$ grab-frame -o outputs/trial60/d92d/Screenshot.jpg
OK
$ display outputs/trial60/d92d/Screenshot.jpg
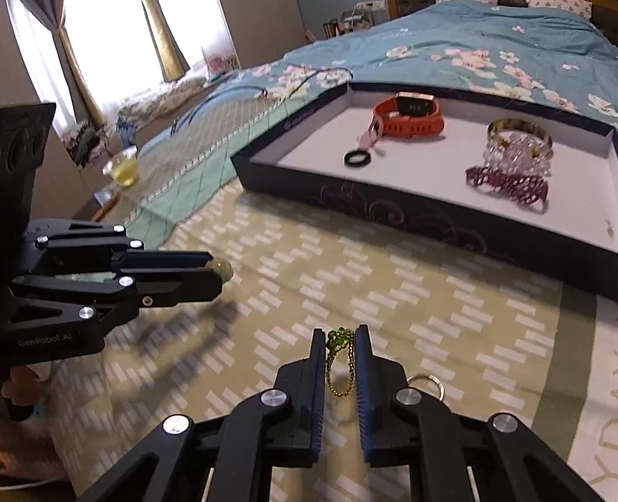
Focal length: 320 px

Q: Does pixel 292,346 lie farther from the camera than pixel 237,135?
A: no
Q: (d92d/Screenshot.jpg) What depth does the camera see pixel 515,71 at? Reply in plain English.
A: The distance between the camera and pixel 515,71 comes out to 55.5 centimetres.
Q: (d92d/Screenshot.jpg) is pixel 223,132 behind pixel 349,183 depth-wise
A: yes
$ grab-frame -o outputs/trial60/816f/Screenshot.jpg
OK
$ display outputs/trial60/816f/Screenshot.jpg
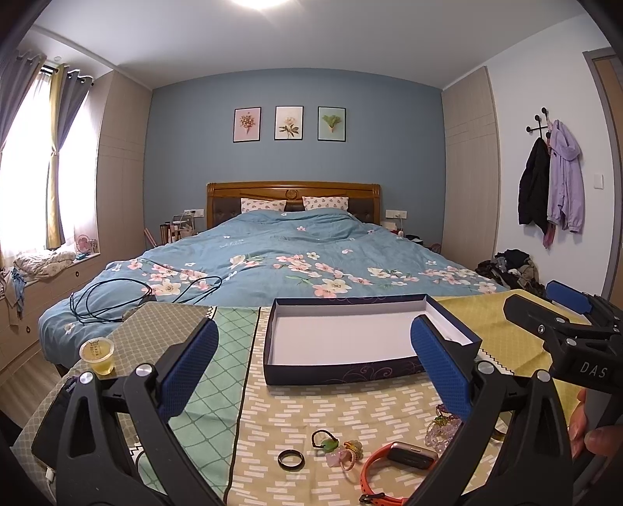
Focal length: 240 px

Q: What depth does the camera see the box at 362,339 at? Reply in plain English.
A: Seen from the camera, the box at 362,339 lies at a depth of 34.8 centimetres.
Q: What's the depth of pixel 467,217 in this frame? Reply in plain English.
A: Relative to the camera, pixel 467,217 sits at a depth of 210.7 centimetres.
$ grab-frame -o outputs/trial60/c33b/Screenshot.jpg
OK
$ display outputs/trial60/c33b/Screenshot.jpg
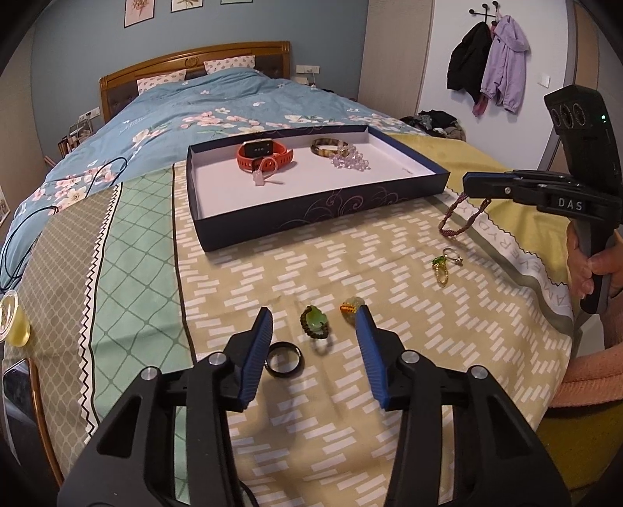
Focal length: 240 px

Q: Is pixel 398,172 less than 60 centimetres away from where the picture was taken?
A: yes
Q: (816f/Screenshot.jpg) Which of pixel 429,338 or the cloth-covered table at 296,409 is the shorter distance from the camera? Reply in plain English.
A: Weighing pixel 429,338 against the cloth-covered table at 296,409 for camera distance, the nearer is pixel 429,338.
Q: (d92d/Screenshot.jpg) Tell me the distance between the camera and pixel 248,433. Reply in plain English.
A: Pixel 248,433 has a depth from the camera of 6.5 centimetres.
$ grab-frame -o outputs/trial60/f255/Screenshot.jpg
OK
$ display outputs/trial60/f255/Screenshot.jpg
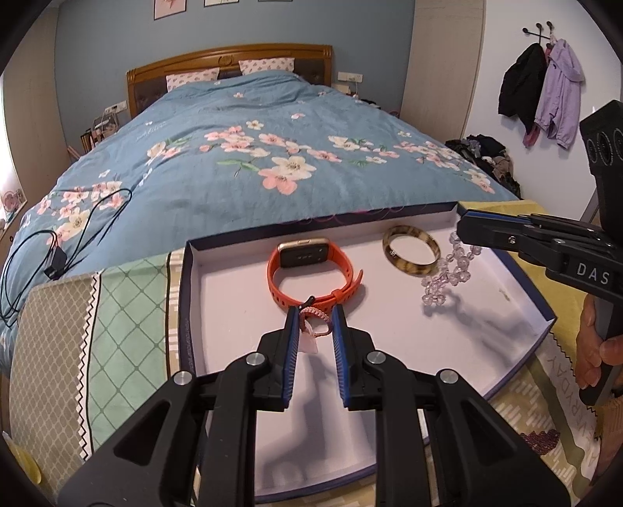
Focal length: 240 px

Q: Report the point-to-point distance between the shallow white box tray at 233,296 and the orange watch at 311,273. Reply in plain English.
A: The 3D distance between the shallow white box tray at 233,296 and the orange watch at 311,273 comes to 6.7 centimetres.
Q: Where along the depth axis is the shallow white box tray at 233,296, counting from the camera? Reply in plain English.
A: From the viewpoint of this photo, the shallow white box tray at 233,296 is 17.8 centimetres away.
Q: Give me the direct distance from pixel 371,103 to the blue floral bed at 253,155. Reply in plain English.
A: The actual distance between pixel 371,103 and the blue floral bed at 253,155 is close to 210.1 centimetres.
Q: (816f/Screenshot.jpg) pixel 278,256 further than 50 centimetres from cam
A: yes
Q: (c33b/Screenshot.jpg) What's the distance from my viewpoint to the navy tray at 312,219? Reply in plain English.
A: From the lens, the navy tray at 312,219 is about 21.1 centimetres away.
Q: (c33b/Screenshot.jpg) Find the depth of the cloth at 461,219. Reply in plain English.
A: The camera sees the cloth at 461,219 at a depth of 24.4 centimetres.
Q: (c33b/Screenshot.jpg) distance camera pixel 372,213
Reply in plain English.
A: In camera coordinates, pixel 372,213 has a depth of 23.5 centimetres.
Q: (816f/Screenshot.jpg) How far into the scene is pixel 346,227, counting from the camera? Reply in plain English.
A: Pixel 346,227 is at a depth of 194.1 centimetres.
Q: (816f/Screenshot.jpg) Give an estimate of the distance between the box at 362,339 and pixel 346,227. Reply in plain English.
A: The box at 362,339 and pixel 346,227 sit about 163.8 centimetres from each other.
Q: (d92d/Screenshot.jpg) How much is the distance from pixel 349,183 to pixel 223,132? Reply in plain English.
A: The vector from pixel 349,183 to pixel 223,132 has a length of 28.4 centimetres.
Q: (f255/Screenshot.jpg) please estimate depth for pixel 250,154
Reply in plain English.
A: Pixel 250,154 appears at a camera distance of 47.2 centimetres.
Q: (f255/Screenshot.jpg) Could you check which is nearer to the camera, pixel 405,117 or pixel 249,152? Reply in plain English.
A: Out of pixel 405,117 and pixel 249,152, closest to the camera is pixel 249,152.
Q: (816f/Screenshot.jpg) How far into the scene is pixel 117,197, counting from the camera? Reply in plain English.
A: The camera sees pixel 117,197 at a depth of 186.0 centimetres.
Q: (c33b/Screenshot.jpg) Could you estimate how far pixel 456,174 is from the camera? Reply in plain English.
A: Pixel 456,174 has a depth from the camera of 33.6 centimetres.
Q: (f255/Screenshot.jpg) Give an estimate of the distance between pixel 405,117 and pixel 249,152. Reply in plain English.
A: The distance of pixel 405,117 from pixel 249,152 is about 233.2 centimetres.
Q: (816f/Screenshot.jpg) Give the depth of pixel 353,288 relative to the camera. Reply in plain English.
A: The camera sees pixel 353,288 at a depth of 73.6 centimetres.
